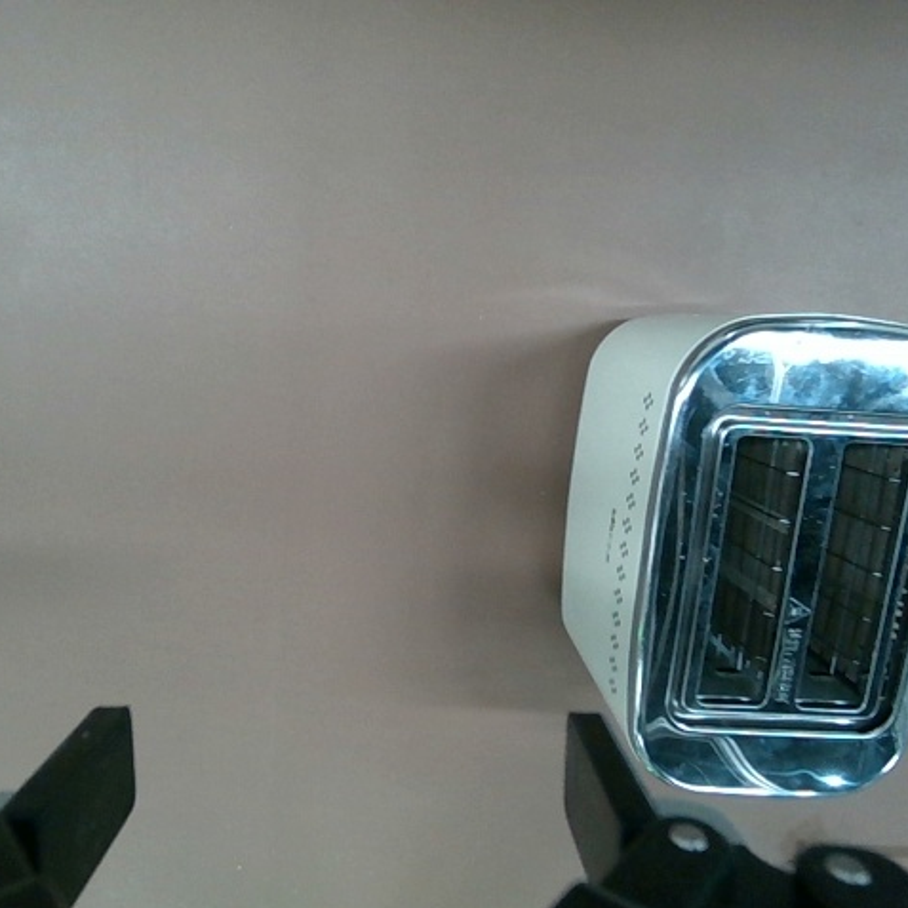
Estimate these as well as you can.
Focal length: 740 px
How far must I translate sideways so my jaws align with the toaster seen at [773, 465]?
Around 19.4 centimeters right.
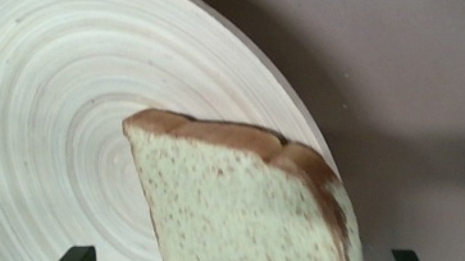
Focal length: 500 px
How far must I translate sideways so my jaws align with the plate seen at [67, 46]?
Around 11.4 centimeters left.
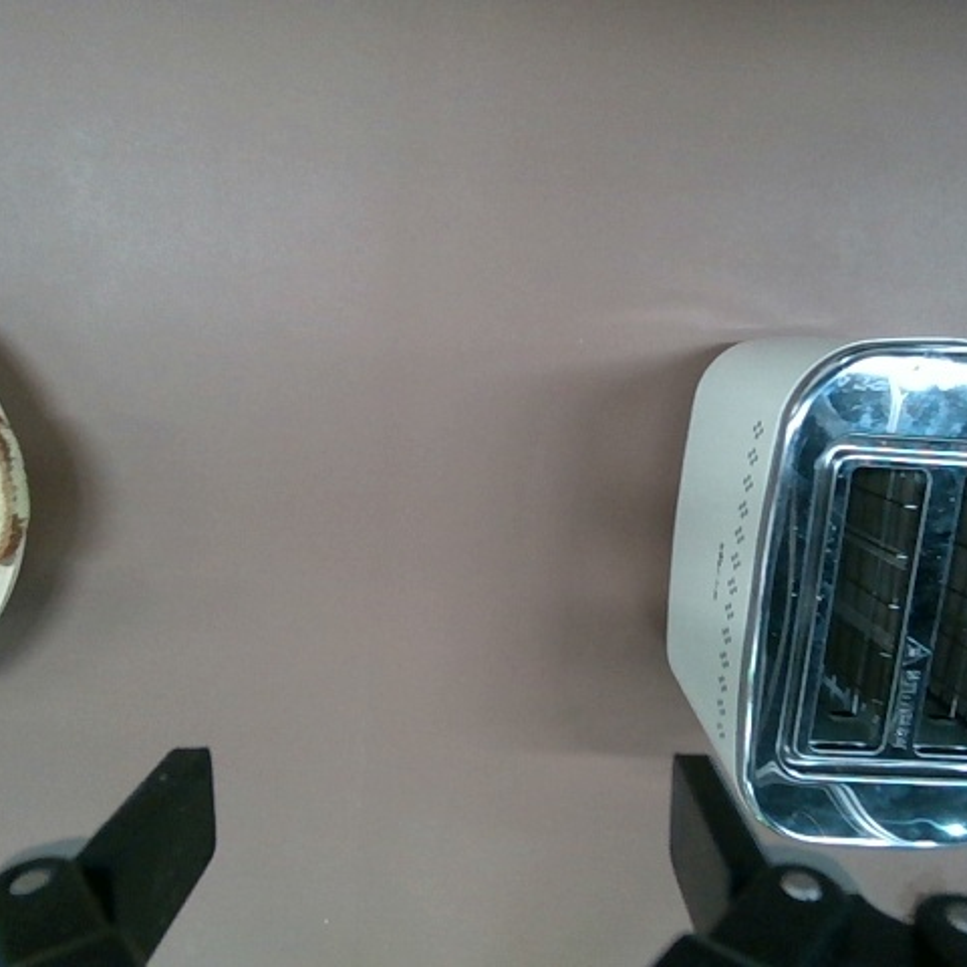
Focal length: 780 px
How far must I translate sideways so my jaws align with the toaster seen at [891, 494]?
Around 19.5 centimeters right.
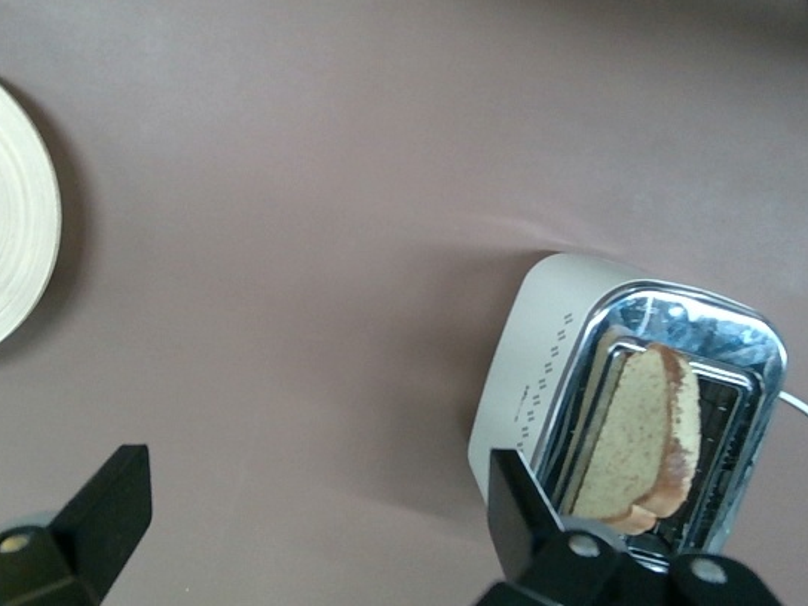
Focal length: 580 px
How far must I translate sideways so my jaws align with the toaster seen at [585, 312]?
Around 17.1 centimeters right.
